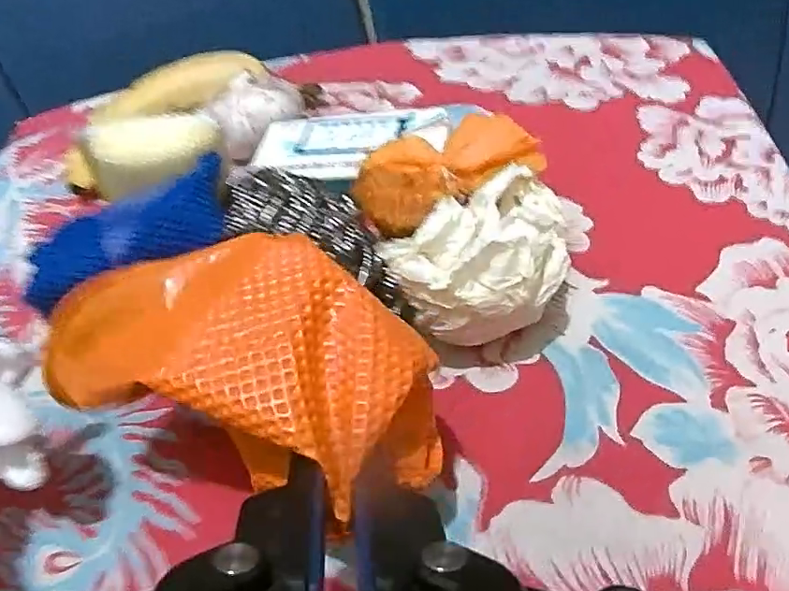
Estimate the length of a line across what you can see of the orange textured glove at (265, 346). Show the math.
Actual span ≈ 4.7 cm
Edges: (228, 431), (312, 243)
Span in the image = √((312 − 228)² + (431 − 243)²) = 206 px
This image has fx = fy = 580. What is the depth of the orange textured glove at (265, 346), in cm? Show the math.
Distance = focal length × actual span ÷ span in the image = 580 × 4.7 ÷ 206 = 13.2 cm
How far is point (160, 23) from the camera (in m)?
0.488
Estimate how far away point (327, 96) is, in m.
0.333
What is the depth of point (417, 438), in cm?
13.4
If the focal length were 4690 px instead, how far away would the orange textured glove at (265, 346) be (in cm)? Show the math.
Distance = focal length × actual span ÷ span in the image = 4690 × 4.7 ÷ 206 = 107.0 cm
